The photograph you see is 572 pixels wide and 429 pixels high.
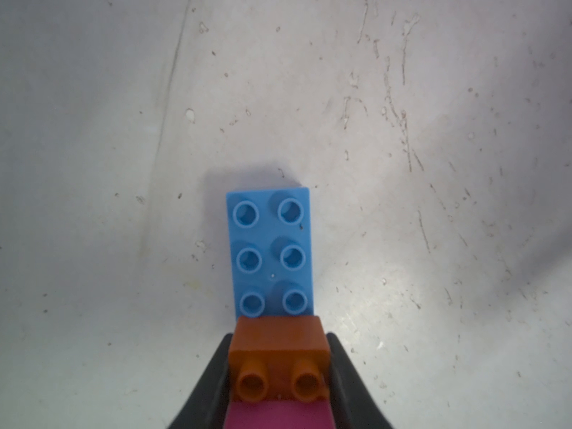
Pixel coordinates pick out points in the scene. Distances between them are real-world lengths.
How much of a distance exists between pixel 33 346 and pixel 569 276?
0.262 metres

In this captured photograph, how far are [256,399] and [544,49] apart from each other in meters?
0.171

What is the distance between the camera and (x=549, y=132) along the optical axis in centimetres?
10.9

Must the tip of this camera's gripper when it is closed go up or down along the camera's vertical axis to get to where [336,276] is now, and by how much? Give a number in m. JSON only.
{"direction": "up", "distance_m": 0.022}

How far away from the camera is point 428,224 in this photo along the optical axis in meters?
0.113

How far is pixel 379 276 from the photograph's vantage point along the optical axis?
0.382ft

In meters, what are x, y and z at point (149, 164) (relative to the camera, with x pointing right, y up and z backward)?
(-0.059, 0.020, -0.104)

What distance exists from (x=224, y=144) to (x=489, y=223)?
12.7 centimetres

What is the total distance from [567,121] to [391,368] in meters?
0.134

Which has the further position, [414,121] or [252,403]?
[414,121]

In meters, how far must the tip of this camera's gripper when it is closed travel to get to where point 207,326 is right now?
0.042

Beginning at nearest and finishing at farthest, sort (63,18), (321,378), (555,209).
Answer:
(321,378) → (63,18) → (555,209)

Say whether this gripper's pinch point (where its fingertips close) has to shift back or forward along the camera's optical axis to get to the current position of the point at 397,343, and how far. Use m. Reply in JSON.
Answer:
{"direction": "forward", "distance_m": 0.026}

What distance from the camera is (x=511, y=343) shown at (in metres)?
0.125

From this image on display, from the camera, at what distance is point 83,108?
100 millimetres

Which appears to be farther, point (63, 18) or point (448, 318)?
point (448, 318)

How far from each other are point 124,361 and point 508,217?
0.194 m

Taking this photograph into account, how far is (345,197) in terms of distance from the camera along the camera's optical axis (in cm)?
11.0

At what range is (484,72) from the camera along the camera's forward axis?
0.104 m

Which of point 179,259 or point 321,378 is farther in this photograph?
point 179,259

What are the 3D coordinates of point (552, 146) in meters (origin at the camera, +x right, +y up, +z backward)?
(0.121, 0.029, -0.110)

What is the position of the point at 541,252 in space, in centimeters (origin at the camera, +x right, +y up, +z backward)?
(12.3, -1.7, -11.8)

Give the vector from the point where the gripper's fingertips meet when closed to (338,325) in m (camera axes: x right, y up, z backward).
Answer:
(0.027, -0.002, -0.023)

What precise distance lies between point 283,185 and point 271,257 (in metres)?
0.032

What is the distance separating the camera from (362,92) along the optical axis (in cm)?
10.3

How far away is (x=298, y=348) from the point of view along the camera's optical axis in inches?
3.01

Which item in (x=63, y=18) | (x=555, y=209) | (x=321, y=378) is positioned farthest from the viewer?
(x=555, y=209)
